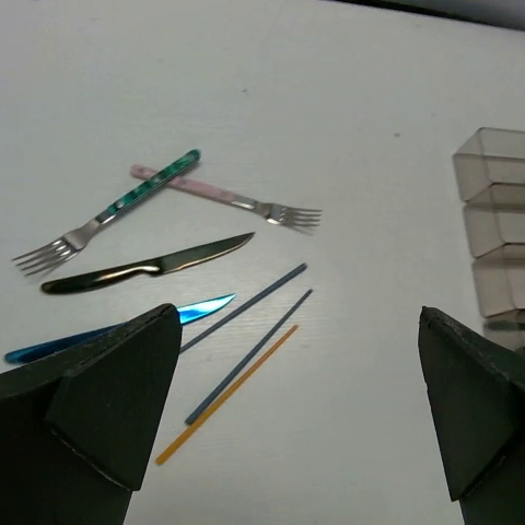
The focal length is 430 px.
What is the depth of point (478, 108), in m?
0.630
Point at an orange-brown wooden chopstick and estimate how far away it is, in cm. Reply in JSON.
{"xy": [237, 383], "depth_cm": 43.6}
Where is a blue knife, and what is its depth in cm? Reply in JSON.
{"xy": [191, 312], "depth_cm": 44.4}
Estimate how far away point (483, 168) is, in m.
0.528
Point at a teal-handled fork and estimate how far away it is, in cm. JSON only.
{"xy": [43, 259], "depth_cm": 42.4}
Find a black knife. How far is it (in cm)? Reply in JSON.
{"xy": [176, 261], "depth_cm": 45.5}
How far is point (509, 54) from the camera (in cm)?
68.2
